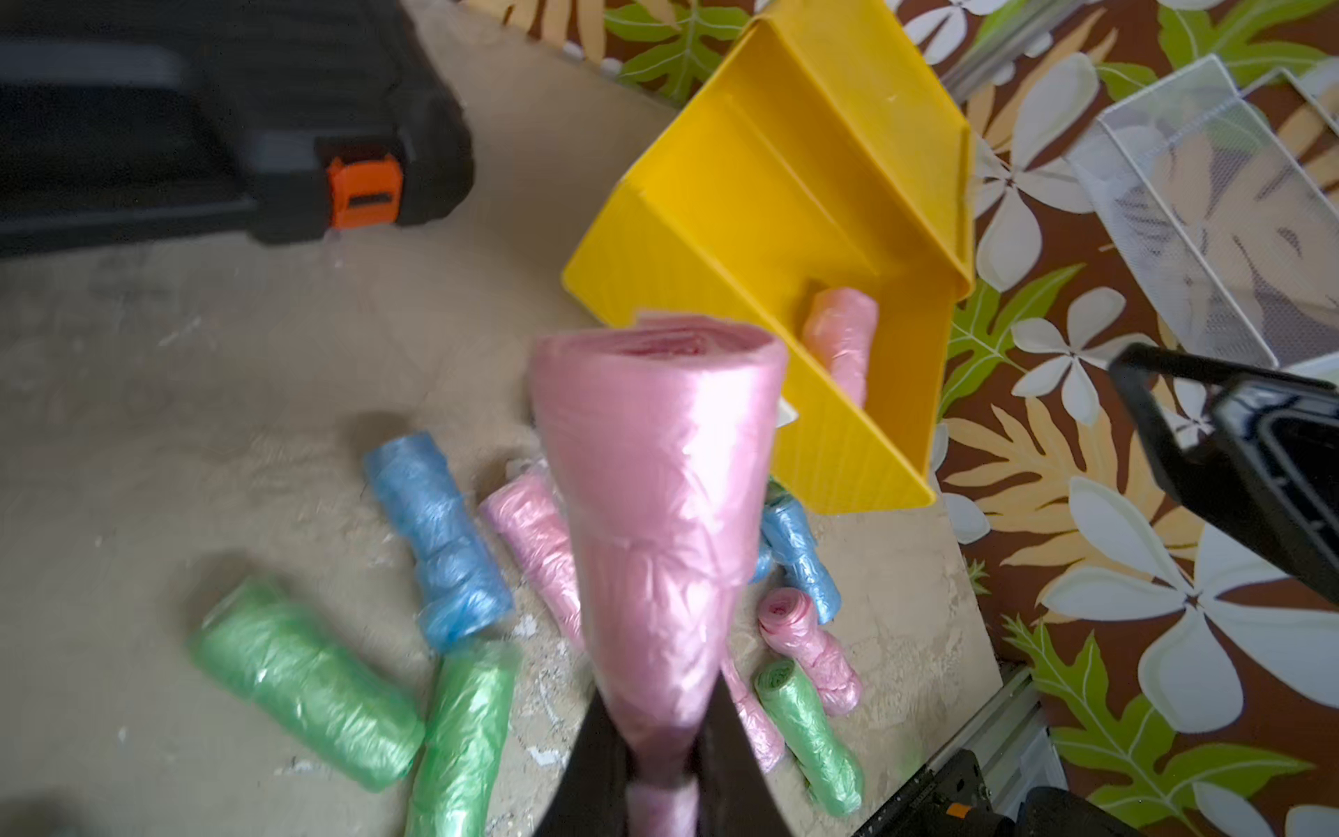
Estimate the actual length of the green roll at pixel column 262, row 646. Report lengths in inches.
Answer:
4.2 in
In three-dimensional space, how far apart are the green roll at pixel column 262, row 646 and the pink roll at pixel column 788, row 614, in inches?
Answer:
12.9 in
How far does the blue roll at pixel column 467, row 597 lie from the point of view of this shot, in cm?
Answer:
25.0 cm
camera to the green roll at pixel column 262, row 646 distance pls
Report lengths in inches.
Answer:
7.9 in
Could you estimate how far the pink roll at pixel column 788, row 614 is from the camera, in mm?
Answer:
376 mm
